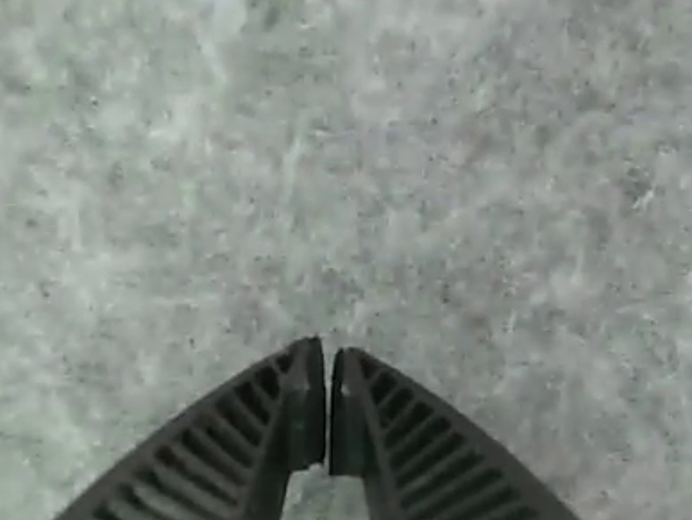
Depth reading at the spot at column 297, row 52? 13.7 cm
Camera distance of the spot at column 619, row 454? 14.2 cm
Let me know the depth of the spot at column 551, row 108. 14.1 cm
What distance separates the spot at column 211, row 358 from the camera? 13.5 cm
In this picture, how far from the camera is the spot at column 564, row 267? 14.1 cm
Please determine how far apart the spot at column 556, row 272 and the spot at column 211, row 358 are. 6.1 cm
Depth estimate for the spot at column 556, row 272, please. 14.1 cm
